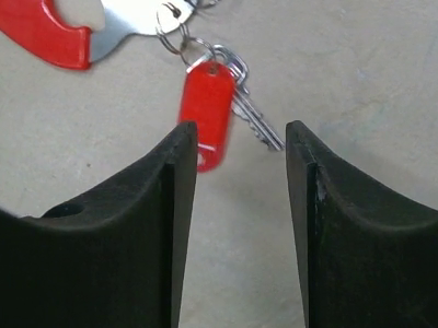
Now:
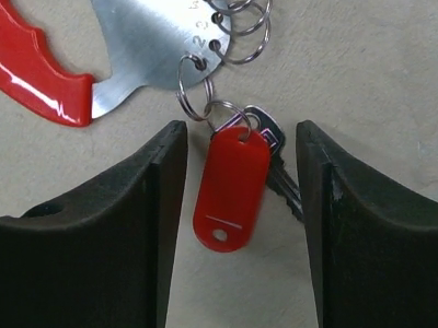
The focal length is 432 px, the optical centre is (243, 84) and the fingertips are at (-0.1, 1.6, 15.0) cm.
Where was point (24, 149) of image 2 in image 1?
[35, 94]
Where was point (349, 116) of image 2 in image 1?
[299, 50]
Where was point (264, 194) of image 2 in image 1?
[232, 120]
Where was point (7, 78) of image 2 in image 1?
[22, 34]
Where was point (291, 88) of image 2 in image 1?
[251, 29]
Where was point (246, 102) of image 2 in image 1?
[215, 42]
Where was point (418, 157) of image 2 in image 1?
[358, 82]
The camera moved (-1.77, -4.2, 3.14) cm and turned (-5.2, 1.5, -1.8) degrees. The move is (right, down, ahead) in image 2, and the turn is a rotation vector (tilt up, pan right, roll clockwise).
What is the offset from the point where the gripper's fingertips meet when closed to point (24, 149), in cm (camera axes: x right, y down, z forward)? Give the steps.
Match in image 1: (35, 94)
Lens distortion: small
With the camera's turn undone = (35, 94) rotated by (5.2, -1.5, 1.8) degrees = (21, 48)
Disparity in y = 48 - 149 = -101 px
Pixels from centre = 48 - 84 = -36 px
Depth = (focal length * move down - pixels from centre * move ahead) / disparity = (432 * (-4.2) - (-36) * 3.14) / (-101) = (-1814.4 - (-113.04)) / (-101) = -1701.36 / (-101) = 16.8 cm
Right of the camera = (x - centre x) * depth / focal length = (24 - 243) * 16.8 / 432 = -8.5 cm
Down from the camera = (y - centre y) * depth / focal length = (149 - 84) * 16.8 / 432 = 2.5 cm
Offset = (right, down, depth) - fingertips = (-8.5, 2.5, 16.8) - (-0.1, 1.6, 15.0) = (-8.4, 0.9, 1.8) cm
Would the fingertips close on that exact spot? no
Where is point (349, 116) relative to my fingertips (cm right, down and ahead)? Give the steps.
Match in image 1: (299, 50)
Lens distortion: small
With the camera's turn undone = (299, 50) rotated by (5.2, -1.5, 1.8) degrees = (290, 12)
Disparity in y = 12 - 116 = -104 px
Pixels from centre = 12 - 84 = -72 px
Depth = (focal length * move down - pixels from centre * move ahead) / disparity = (432 * (-4.2) - (-72) * 3.14) / (-104) = (-1814.4 - (-226.08)) / (-104) = -1588.32 / (-104) = 15.3 cm
Right of the camera = (x - centre x) * depth / focal length = (349 - 243) * 15.3 / 432 = 3.8 cm
Down from the camera = (y - centre y) * depth / focal length = (116 - 84) * 15.3 / 432 = 1.1 cm
Offset = (right, down, depth) - fingertips = (3.8, 1.1, 15.3) - (-0.1, 1.6, 15.0) = (3.9, -0.5, 0.3) cm
Would the fingertips close on that exact spot? maybe
